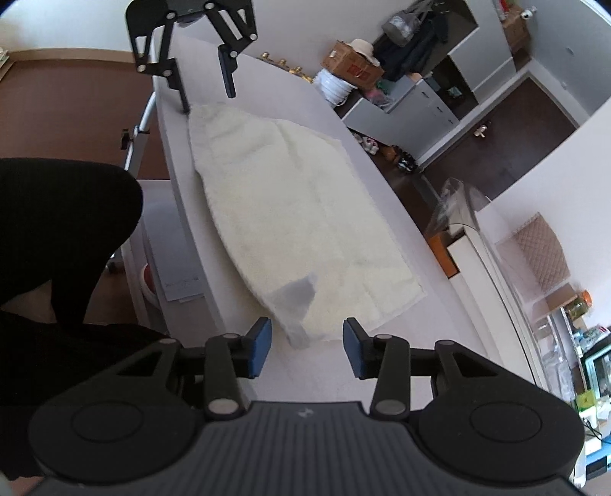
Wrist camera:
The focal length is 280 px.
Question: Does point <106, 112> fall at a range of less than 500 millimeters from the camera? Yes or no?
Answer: No.

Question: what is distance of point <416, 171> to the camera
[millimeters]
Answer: 3228 millimeters.

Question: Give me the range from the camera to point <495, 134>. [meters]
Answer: 2.621 meters.

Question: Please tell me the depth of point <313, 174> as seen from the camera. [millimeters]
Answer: 335 millimeters.

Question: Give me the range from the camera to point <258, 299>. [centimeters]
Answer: 18.4 centimeters.

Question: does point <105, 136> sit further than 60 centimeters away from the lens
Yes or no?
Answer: Yes.

